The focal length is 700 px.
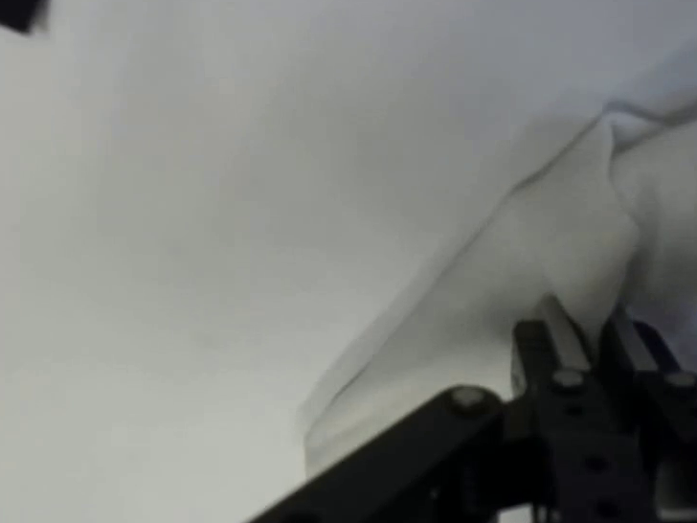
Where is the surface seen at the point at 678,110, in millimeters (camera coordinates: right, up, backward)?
(70, 33, -143)

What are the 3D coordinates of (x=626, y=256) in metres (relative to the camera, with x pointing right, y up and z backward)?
(0.061, 0.001, -0.148)

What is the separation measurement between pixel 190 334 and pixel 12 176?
0.273 ft

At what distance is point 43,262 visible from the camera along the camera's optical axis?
28.0 cm

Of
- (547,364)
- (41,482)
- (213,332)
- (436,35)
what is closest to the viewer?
(547,364)

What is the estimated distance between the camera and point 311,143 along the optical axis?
196 mm

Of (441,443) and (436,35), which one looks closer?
(441,443)

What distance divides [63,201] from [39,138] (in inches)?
0.88

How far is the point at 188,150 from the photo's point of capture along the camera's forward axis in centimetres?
22.0

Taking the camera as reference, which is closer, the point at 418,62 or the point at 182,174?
the point at 418,62

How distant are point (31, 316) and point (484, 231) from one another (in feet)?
0.674

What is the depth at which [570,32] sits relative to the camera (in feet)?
0.486

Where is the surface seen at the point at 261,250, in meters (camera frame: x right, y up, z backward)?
(-0.026, 0.003, -0.223)

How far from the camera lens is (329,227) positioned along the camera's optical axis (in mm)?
205

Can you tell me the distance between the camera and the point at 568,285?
6.21 inches

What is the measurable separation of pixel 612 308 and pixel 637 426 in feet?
0.111

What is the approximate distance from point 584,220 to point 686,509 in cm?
6.9

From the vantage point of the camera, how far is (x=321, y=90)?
18.7 centimetres

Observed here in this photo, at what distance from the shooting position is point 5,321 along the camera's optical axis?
0.309 m

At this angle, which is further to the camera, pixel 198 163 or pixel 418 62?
pixel 198 163

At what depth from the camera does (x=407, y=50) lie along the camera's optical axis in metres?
0.170

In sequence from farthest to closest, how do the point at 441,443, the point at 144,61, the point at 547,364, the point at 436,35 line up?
the point at 144,61 > the point at 436,35 > the point at 547,364 > the point at 441,443

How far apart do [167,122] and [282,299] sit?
2.48 inches
